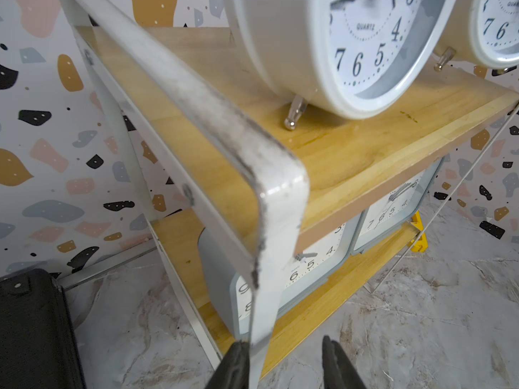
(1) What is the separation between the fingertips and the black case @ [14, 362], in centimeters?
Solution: The separation between the fingertips and the black case @ [14, 362] measures 34.2 cm.
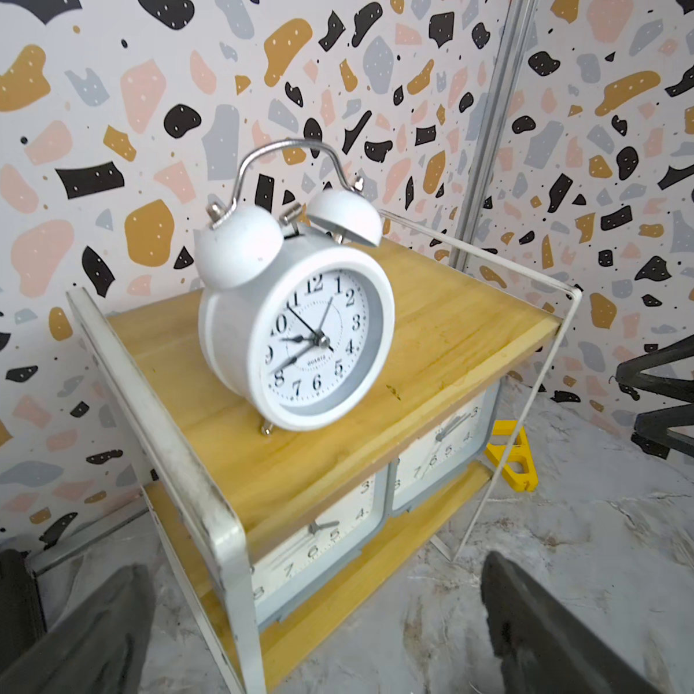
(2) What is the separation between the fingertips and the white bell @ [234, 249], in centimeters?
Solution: The separation between the fingertips and the white bell @ [234, 249] measures 10.1 cm.
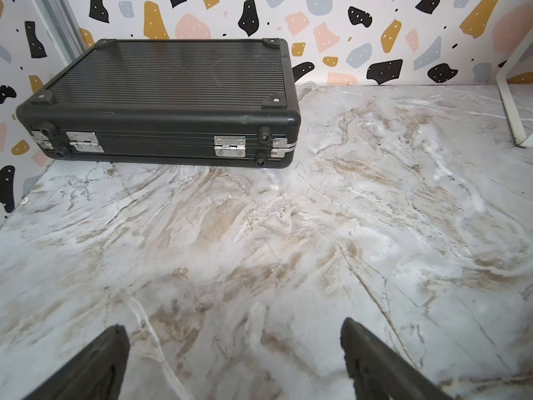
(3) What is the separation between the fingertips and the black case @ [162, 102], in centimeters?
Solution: The separation between the fingertips and the black case @ [162, 102] measures 21.8 cm.
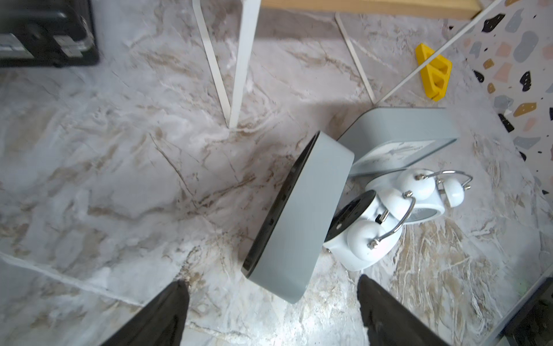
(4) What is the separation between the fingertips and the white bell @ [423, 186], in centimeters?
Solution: The separation between the fingertips and the white bell @ [423, 186] measures 20.6 cm.
